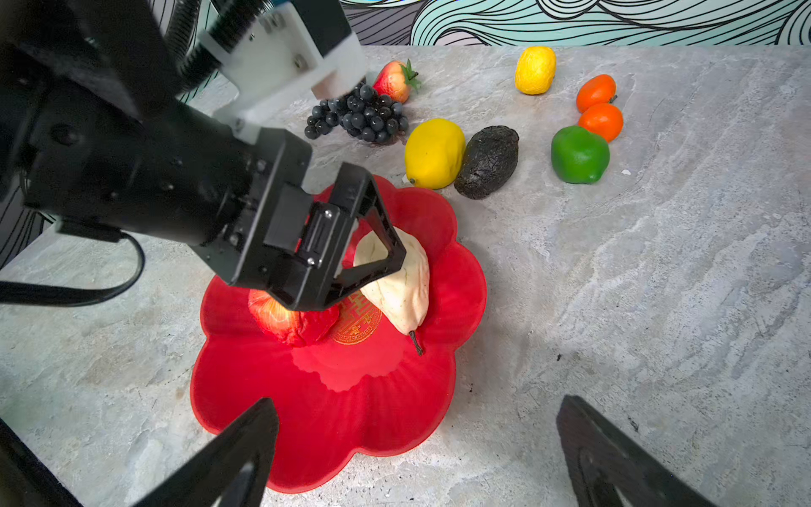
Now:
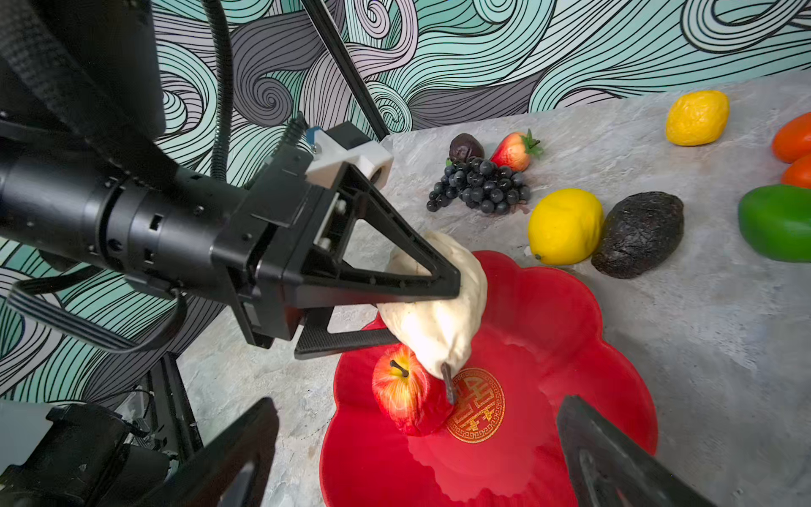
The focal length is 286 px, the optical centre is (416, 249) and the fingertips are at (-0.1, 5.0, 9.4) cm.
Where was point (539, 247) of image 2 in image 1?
[413, 171]
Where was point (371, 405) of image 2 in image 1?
[247, 330]
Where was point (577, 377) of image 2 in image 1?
[437, 273]
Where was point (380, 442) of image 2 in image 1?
[261, 361]
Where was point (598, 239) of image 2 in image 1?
[460, 166]
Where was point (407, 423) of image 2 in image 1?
[290, 334]
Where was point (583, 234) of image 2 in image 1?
[448, 160]
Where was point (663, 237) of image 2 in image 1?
[504, 162]
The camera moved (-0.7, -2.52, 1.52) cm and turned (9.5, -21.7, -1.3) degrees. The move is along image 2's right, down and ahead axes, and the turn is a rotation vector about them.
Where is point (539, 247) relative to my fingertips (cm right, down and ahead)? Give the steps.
Match in image 1: (413, 171)
Lens distortion: small, but non-square pixels can throw off triangulation
Estimated depth ≈ 29.2 cm
Right of the camera = (x - centre x) * depth / focal length = (539 - 416) * 29.2 / 286 = 12.6 cm
Down from the camera = (y - centre y) * depth / focal length = (247 - 249) * 29.2 / 286 = -0.2 cm
From the fingertips = (right, down, depth) - fingertips = (12.6, -0.2, 29.2) - (-0.1, 5.0, 9.4) = (12.7, -5.2, 19.8) cm
Between the fingers? no
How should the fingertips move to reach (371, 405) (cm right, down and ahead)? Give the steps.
Match in image 1: (247, 330)
Lens distortion: small, but non-square pixels can throw off triangulation
Estimated depth ≈ 27.5 cm
Right of the camera ≈ -4.4 cm
Down from the camera ≈ 14.1 cm
From the fingertips = (right, down, depth) - fingertips = (-4.4, 14.1, 27.5) - (-0.1, 5.0, 9.4) = (-4.3, 9.1, 18.1) cm
Between the fingers? no
